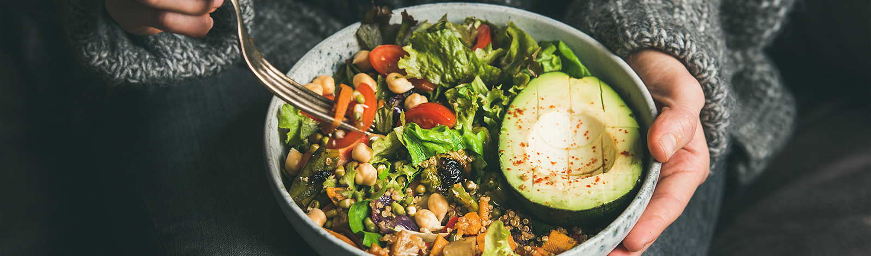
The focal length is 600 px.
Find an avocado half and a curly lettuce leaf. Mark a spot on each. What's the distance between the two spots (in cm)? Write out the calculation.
Avocado half: pixel (570, 149), depth ≈ 32.1 cm
Curly lettuce leaf: pixel (444, 60), depth ≈ 34.3 cm
Offset across the image ≈ 8.4 cm
Depth offset = 34.3 - 32.1 = 2.2 cm
Total distance = √(offset across the image² + depth offset²) = √(8.4² + 2.2²) = 8.7 cm
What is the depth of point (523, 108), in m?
0.323
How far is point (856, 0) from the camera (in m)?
0.452
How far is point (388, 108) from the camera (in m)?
0.321
